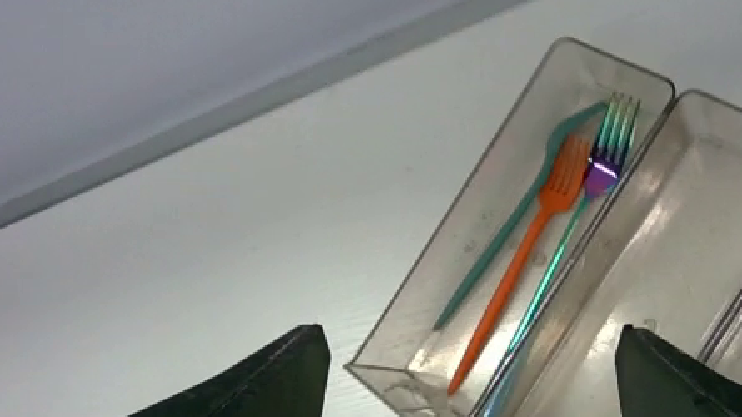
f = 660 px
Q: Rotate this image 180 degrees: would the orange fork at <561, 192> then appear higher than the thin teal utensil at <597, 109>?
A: yes
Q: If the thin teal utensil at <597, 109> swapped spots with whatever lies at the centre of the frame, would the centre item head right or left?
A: right
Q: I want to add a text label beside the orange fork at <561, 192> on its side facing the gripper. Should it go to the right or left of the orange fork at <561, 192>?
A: left
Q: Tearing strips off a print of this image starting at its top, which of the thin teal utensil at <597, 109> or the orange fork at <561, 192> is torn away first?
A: the thin teal utensil
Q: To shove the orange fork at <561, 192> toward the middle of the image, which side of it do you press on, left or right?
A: right
